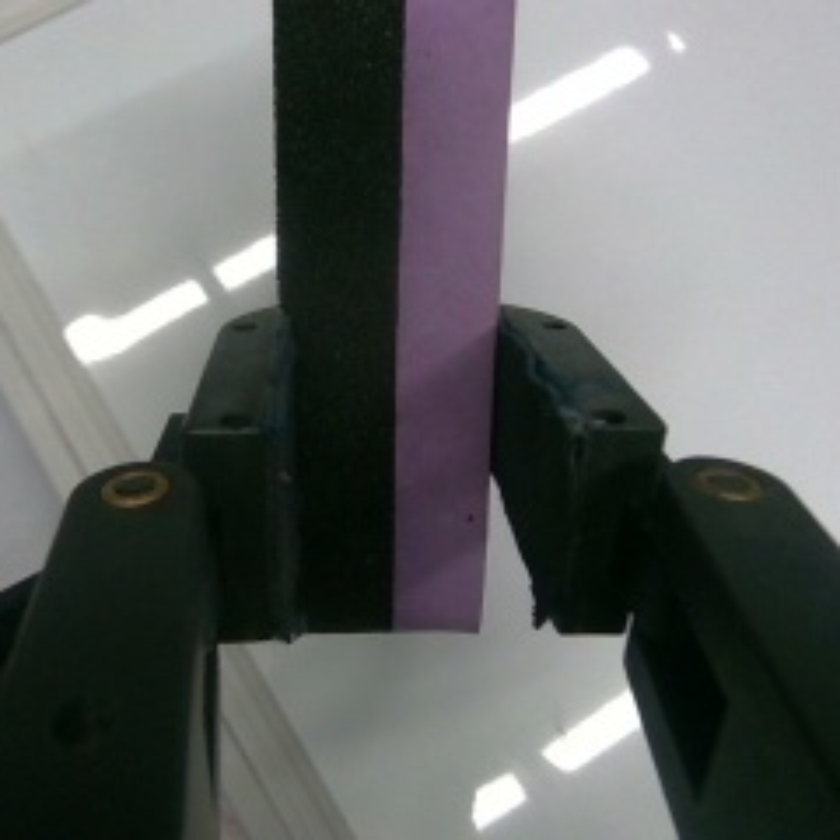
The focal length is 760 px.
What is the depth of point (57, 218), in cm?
17.1
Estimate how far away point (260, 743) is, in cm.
15.0
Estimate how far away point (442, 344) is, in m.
0.105
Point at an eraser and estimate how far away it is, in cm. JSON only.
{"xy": [390, 299], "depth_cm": 10.3}
